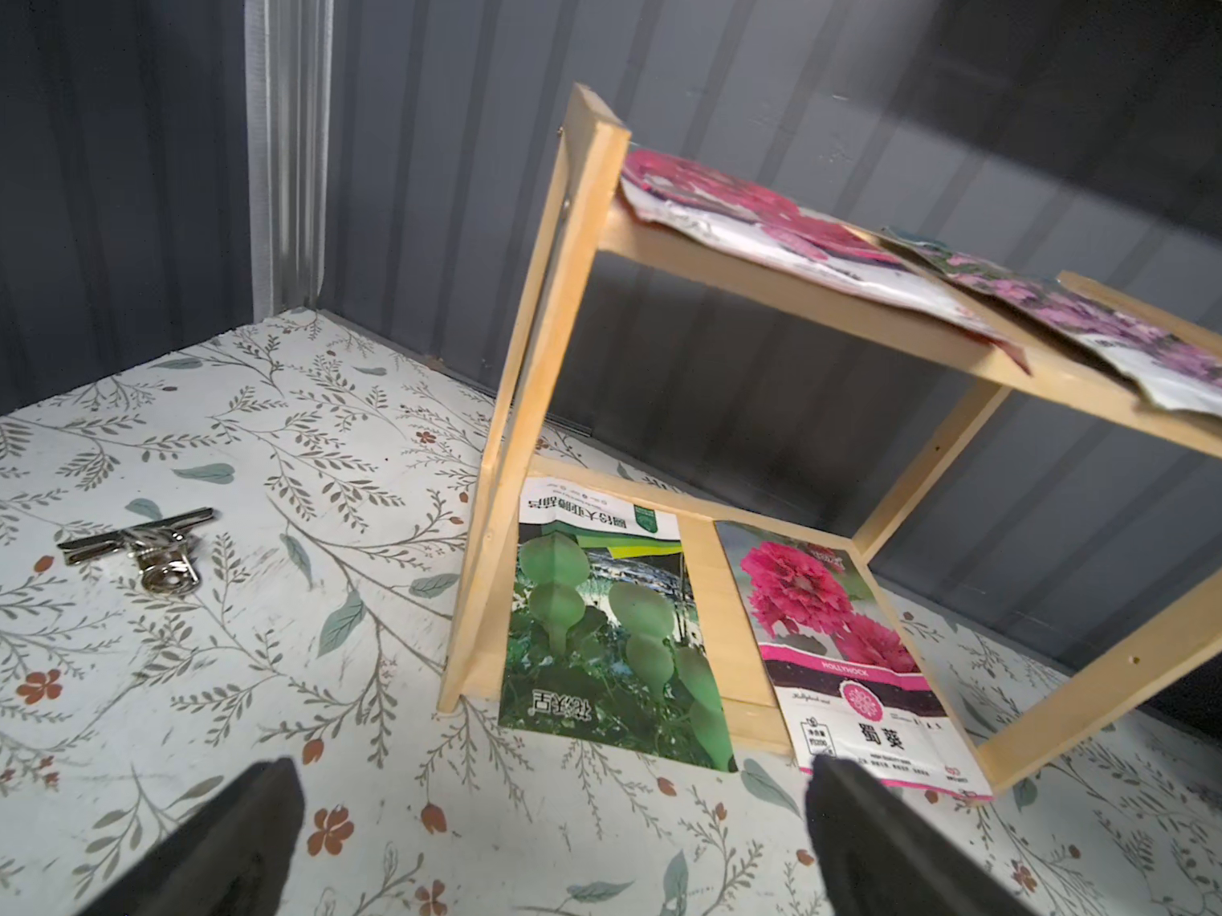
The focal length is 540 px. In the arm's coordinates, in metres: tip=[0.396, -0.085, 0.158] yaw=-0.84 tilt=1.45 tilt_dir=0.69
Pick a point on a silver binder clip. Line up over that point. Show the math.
Silver binder clip: at (144, 549)
Going straight down, the gripper lands: below the image
Offset right in the image ≈ -0.163 m
Offset up in the image ≈ 0.152 m
Image right, in the arm's axes = (cos(yaw), sin(yaw)) = (cos(-0.84), sin(-0.84)) = (0.667, -0.745)
Image up, in the arm's axes = (-sin(yaw), cos(yaw)) = (0.745, 0.667)
Move = offset right · image right + offset up · image up = -0.163 · (0.667, -0.745) + 0.152 · (0.745, 0.667) = (0.005, 0.223) m
Target = tip + move = (0.396, -0.085) + (0.005, 0.223) = (0.401, 0.138) m
Distance to move = √(0.005² + 0.223²) = 0.223 m
Lined up to begin with (within 0.02 m)? 0.223 ≥ 0.02, so no
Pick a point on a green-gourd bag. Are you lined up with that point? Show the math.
Green-gourd bag: at (611, 633)
Going straight down, the gripper lands: below the image
Offset right in the image ≈ 0.070 m
Offset up in the image ≈ 0.141 m
Image right, in the arm's axes = (cos(yaw), sin(yaw)) = (cos(-0.84), sin(-0.84)) = (0.667, -0.745)
Image up, in the arm's axes = (-sin(yaw), cos(yaw)) = (0.745, 0.667)
Move = offset right · image right + offset up · image up = 0.070 · (0.667, -0.745) + 0.141 · (0.745, 0.667) = (0.152, 0.042) m
Target = tip + move = (0.396, -0.085) + (0.152, 0.042) = (0.548, -0.043) m
Distance to move = √(0.152² + 0.042²) = 0.158 m
Lined up (within 0.02 m)? 0.158 ≥ 0.02, so no
